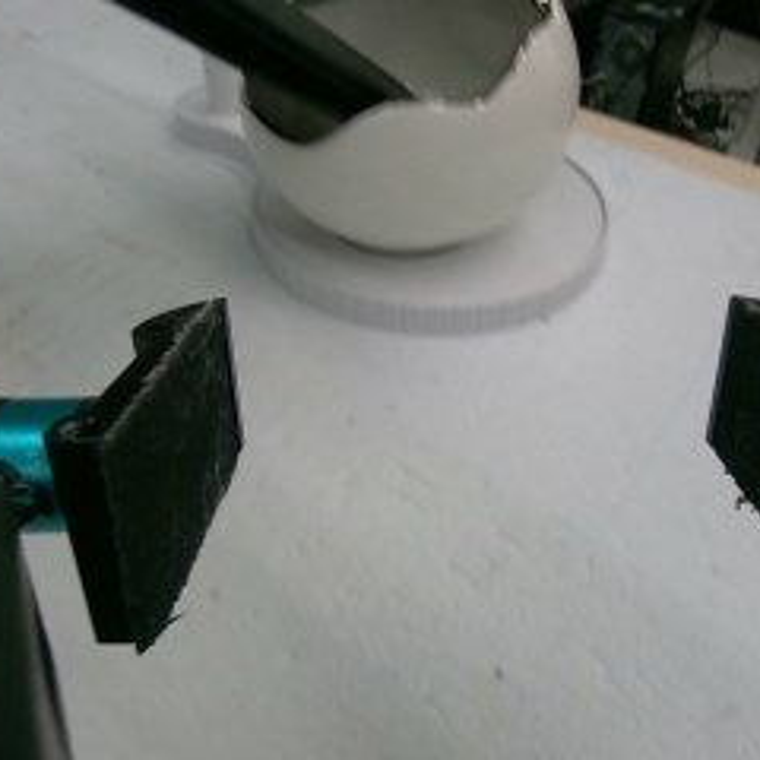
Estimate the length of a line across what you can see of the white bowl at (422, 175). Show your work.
Actual span ≈ 11.9 cm
Edge pixels: (245, 126), (568, 126)
Span in the image = 568 − 245 = 323 px
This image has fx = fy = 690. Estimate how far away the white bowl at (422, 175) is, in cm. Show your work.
Distance = focal length × actual span ÷ span in the image = 690 × 11.9 ÷ 323 = 25.4 cm
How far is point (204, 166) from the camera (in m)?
0.361
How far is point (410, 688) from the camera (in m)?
0.177
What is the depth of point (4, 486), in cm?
7.2
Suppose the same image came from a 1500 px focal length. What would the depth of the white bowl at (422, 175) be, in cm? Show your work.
Distance = focal length × actual span ÷ span in the image = 1500 × 11.9 ÷ 323 = 55.3 cm
